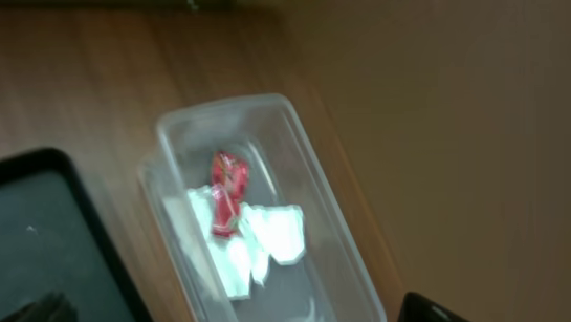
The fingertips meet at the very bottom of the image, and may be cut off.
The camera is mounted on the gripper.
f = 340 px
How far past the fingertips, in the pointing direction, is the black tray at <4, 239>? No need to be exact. 21 centimetres
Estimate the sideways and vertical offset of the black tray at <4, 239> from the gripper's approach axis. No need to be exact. left by 24 centimetres and down by 13 centimetres
